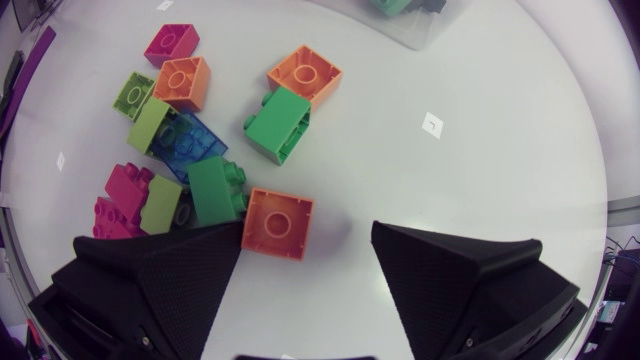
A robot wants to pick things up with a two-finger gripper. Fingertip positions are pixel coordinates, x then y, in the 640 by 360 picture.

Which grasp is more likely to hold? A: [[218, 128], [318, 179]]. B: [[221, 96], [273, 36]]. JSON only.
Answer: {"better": "A", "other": "misses"}

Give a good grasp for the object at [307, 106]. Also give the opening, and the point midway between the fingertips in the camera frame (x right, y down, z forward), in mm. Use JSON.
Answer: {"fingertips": [[246, 113], [312, 153]], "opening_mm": 46, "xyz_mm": [-19, -21, 129]}

